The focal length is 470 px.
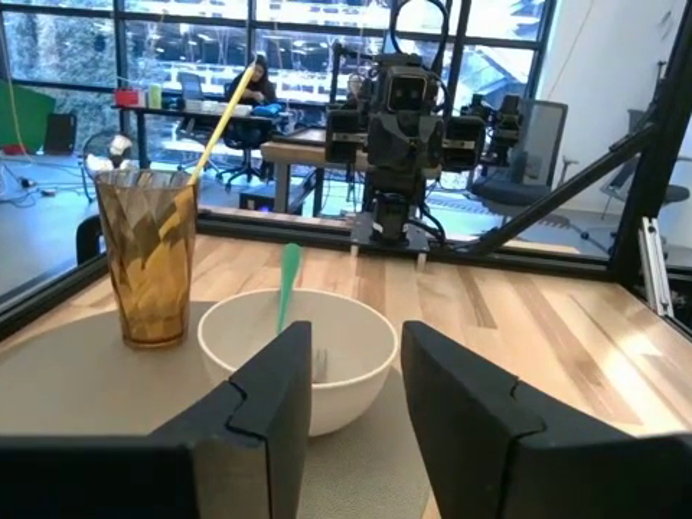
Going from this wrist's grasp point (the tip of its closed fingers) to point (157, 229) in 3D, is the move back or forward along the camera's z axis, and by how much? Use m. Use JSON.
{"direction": "forward", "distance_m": 0.282}

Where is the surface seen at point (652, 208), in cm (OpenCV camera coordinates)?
(45.3, -7.6, 71.6)

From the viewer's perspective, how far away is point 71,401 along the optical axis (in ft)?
1.161

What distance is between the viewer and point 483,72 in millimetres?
4369

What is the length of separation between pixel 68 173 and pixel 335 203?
2753 mm

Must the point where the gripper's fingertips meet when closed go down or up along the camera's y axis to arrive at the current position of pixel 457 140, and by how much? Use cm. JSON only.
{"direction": "up", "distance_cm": 16.7}

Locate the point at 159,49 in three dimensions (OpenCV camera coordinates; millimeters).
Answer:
(-1737, -1949, 4229)

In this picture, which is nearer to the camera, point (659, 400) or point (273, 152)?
point (659, 400)

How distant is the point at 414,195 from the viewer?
2.425 feet

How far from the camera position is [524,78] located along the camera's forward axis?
4276mm

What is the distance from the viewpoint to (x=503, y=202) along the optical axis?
3.169 m

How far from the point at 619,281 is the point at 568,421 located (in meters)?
0.796

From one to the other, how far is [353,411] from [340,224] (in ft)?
1.886

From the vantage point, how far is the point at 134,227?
1.257ft

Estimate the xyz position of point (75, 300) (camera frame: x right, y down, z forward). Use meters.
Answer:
(-0.310, 0.047, 0.514)

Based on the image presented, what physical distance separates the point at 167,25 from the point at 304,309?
4.621 meters

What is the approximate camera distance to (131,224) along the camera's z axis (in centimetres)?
38.2

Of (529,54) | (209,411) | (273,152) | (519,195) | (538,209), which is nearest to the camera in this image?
(209,411)

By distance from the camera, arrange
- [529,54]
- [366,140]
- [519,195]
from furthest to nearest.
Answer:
[529,54], [519,195], [366,140]

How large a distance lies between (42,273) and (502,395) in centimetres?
293.6

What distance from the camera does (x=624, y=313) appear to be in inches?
25.42

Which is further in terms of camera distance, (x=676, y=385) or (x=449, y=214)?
(x=449, y=214)

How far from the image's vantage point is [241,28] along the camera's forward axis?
4.145 meters

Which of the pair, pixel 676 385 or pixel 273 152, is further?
pixel 273 152

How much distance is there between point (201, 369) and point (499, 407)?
1.267ft

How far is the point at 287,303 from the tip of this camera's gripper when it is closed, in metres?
0.318

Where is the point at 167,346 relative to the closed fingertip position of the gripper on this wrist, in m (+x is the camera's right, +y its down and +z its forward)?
(-0.176, 0.064, 0.331)
